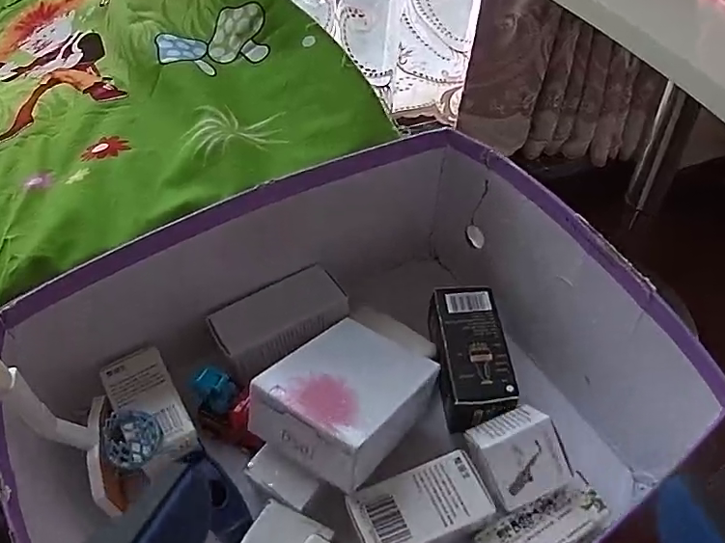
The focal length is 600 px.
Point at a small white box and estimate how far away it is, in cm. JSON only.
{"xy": [439, 501], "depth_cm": 28.8}
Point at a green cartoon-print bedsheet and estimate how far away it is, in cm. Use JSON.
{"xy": [65, 73], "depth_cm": 41.7}
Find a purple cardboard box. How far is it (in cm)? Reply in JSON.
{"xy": [627, 387], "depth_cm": 32.7}
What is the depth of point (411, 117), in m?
1.122
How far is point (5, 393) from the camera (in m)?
0.222
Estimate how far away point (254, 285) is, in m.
0.359
